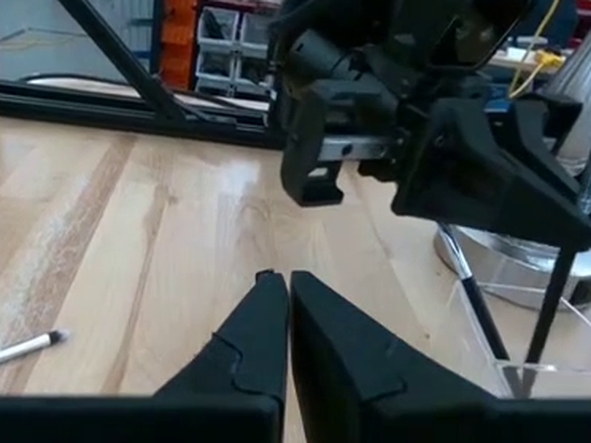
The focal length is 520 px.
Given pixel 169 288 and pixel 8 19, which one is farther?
pixel 8 19

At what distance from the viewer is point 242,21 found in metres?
1.979

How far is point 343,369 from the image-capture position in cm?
6.7

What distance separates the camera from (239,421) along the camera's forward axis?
3.5cm

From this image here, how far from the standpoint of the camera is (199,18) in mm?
2114

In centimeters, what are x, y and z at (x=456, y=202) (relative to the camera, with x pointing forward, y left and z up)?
(23.7, -7.0, 0.9)

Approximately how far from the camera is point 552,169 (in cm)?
23.0

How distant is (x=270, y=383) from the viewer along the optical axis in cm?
6.2

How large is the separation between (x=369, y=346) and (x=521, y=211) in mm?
168

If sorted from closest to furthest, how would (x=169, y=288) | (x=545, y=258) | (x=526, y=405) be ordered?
(x=526, y=405), (x=169, y=288), (x=545, y=258)

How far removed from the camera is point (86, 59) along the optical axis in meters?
3.264

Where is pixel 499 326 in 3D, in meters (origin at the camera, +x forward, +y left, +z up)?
(0.377, -0.139, -0.072)

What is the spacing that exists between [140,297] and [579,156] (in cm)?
32.4

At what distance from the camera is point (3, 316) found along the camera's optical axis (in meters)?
0.281

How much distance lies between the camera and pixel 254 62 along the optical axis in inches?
79.13

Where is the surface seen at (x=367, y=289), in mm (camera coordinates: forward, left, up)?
(383, -51, -49)

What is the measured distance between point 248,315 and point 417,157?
0.169 meters

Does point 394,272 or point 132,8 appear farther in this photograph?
point 132,8

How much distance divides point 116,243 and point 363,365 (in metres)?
0.331

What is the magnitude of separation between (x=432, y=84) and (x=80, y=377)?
22.6 cm

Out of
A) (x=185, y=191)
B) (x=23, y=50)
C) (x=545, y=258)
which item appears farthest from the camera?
(x=23, y=50)

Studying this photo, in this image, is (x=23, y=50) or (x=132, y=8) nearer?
(x=132, y=8)

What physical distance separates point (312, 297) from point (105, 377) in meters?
0.212
